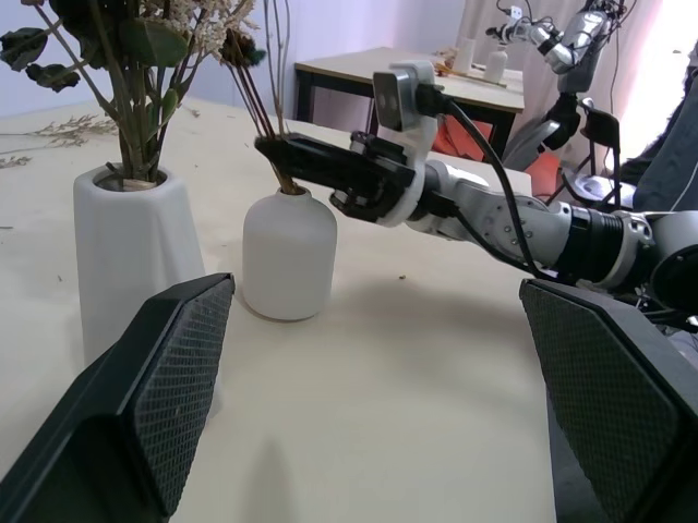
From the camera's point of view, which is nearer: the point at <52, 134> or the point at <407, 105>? The point at <407, 105>
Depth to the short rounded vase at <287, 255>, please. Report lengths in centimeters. About 30.8 cm
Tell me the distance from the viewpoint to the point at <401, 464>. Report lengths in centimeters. About 24.6 cm
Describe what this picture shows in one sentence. A robot arm reaches across a pale table toward a white vase of stems, with another white vase of dried plants beside it and black gripper jaws in the foreground.
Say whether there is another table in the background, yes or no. Yes, there is.
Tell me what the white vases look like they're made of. They appear to be made of matte ceramic.
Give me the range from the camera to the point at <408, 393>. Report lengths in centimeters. About 29.1 cm
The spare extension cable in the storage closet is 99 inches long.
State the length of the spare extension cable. The spare extension cable is 99 inches long.
